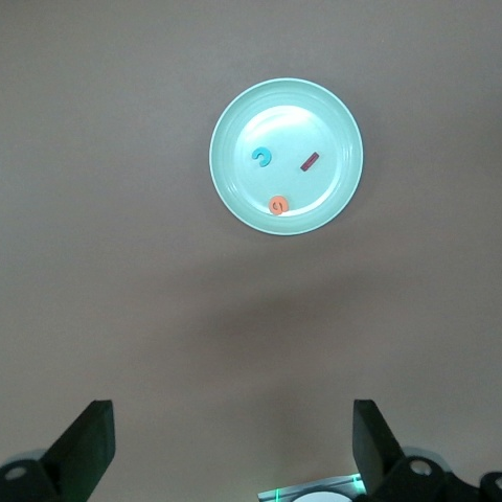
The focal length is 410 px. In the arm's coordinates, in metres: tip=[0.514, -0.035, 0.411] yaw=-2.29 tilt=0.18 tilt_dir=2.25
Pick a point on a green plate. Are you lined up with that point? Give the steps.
Green plate: at (286, 122)
Going straight down, the gripper lands at: (261, 224)
Offset right in the image ≈ 0.034 m
Offset up in the image ≈ 0.132 m
Image right, in the arm's axes = (cos(yaw), sin(yaw)) = (cos(-2.29), sin(-2.29)) = (-0.659, -0.752)
Image up, in the arm's axes = (-sin(yaw), cos(yaw)) = (0.752, -0.659)
Move = offset right · image right + offset up · image up = 0.034 · (-0.659, -0.752) + 0.132 · (0.752, -0.659) = (0.077, -0.113) m
Goal = tip + move = (0.514, -0.035) + (0.077, -0.113) = (0.591, -0.148) m
Length of the move = √(0.077² + (-0.113)²) = 0.137 m
Lined up (within 0.02 m)? 0.137 ≥ 0.02, so no
